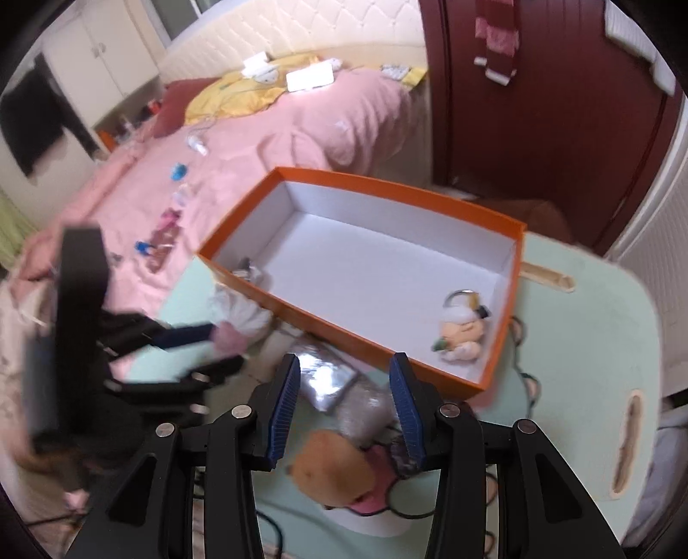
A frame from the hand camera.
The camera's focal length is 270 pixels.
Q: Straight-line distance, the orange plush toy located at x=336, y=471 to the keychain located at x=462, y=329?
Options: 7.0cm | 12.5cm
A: 12.5cm
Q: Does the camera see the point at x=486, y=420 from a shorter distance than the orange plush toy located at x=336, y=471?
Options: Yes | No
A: No
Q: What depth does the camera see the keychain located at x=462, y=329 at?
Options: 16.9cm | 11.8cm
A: 16.9cm
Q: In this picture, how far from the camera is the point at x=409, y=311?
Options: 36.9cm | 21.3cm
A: 21.3cm
